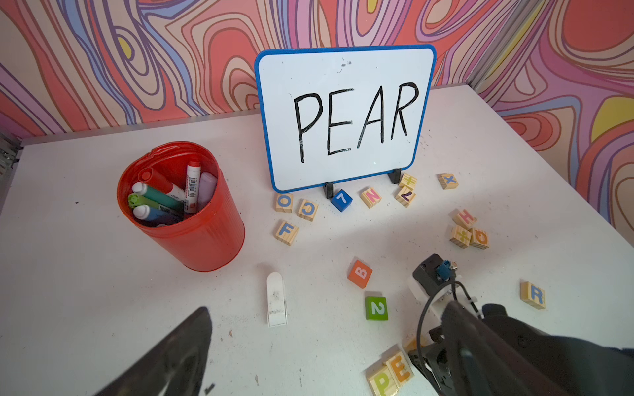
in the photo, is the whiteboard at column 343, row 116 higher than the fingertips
yes
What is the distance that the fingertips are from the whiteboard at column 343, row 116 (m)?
about 0.333 m
